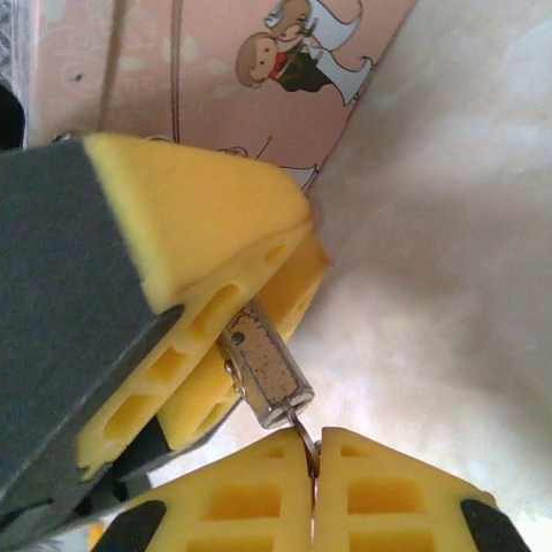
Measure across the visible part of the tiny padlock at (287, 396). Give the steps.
True size ≈ 1.3 cm
Opposite edges: (255, 416), (308, 384)
Size in the image = √((308 − 255)² + (416 − 384)²) = 62 px
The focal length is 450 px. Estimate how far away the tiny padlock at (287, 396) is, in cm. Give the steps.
Depth = focal length × true size / size in the image = 450 × 1.3 / 62 = 9.4 cm
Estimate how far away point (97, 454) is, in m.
0.076
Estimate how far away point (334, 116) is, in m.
0.135
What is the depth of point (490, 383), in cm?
10.1
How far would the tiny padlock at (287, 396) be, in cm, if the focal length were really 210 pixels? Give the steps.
Depth = focal length × true size / size in the image = 210 × 1.3 / 62 = 4.4 cm
